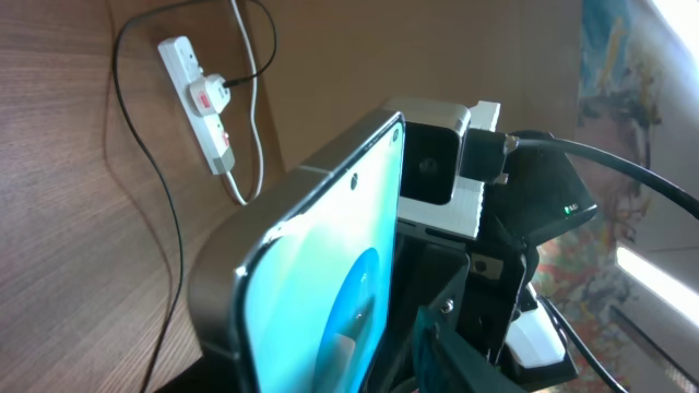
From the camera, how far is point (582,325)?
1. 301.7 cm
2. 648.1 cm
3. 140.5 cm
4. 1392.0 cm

1

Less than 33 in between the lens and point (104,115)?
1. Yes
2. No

1

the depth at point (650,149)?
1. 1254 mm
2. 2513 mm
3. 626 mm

2

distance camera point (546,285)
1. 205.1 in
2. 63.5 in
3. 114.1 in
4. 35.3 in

3

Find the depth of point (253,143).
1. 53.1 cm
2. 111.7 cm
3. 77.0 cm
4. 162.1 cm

3

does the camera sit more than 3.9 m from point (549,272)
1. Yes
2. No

2

